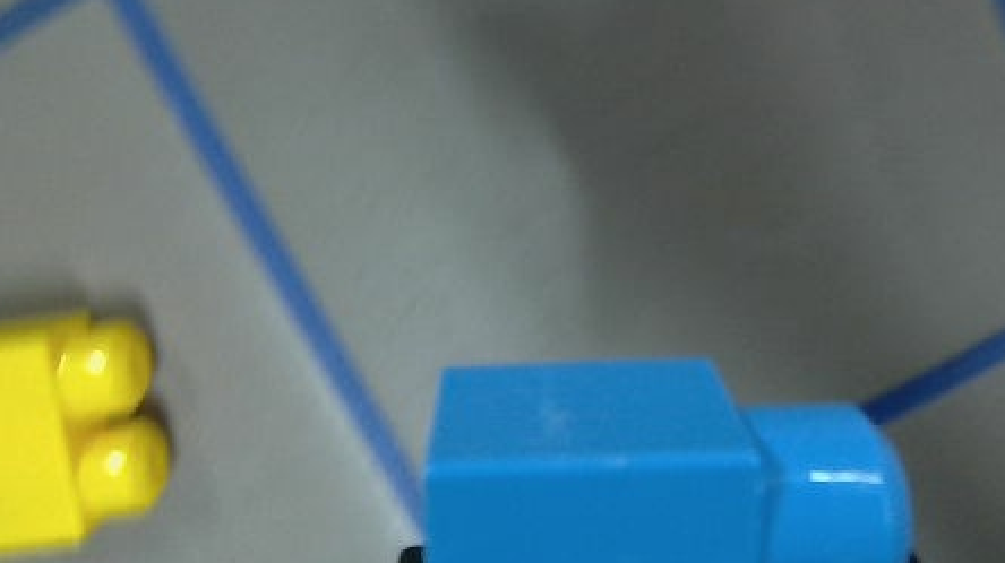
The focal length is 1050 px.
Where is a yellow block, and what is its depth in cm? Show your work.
Location: (44, 439)
Endpoints: (29, 322), (71, 545)
Span in pixels = √((71 - 29)² + (545 - 322)²) = 227 px
Real span ≈ 7.0 cm
Distance from the camera = focal length · real span / span in pixels = 1050 · 7.0 / 227 = 32.4 cm
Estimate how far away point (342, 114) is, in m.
0.33
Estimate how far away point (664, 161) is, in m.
0.33
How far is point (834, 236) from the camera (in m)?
0.34
